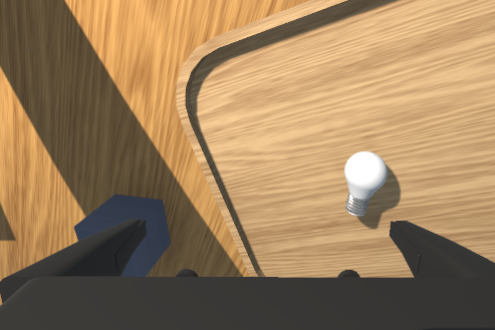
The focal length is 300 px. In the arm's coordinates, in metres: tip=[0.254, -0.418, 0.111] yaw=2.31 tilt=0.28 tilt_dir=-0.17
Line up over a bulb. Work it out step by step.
Bulb: at (363, 180)
Going straight down, the gripper lands at: (300, 134)
Gap right in the image ≈ 0.042 m
Gap up in the image ≈ -0.015 m
Image right, in the arm's axes = (cos(yaw), sin(yaw)) = (cos(2.31), sin(2.31)) = (-0.674, 0.739)
Image up, in the arm's axes = (-sin(yaw), cos(yaw)) = (-0.739, -0.674)
Move = gap right × image right + gap up × image up = 0.042 × (-0.674, 0.739) + (-0.015) × (-0.739, -0.674) = (-0.017, 0.041) m
New position = tip + move = (0.254, -0.418) + (-0.017, 0.041) = (0.237, -0.377) m
Length of the move = √((-0.017)² + 0.041²) = 0.044 m
Lined up to begin with (within 0.02 m)? 0.044 ≥ 0.02, so no
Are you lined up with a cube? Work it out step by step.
Cube: at (124, 212)
Going straight down, the gripper lands at: (300, 134)
Gap right in the image ≈ -0.136 m
Gap up in the image ≈ -0.074 m
Image right, in the arm's axes = (cos(yaw), sin(yaw)) = (cos(2.31), sin(2.31)) = (-0.674, 0.739)
Image up, in the arm's axes = (-sin(yaw), cos(yaw)) = (-0.739, -0.674)
Move = gap right × image right + gap up × image up = -0.136 × (-0.674, 0.739) + (-0.074) × (-0.739, -0.674) = (0.146, -0.051) m
New position = tip + move = (0.254, -0.418) + (0.146, -0.051) = (0.400, -0.469) m
Length of the move = √(0.146² + (-0.051)²) = 0.155 m
Lined up (within 0.02 m)? 0.155 ≥ 0.02, so no
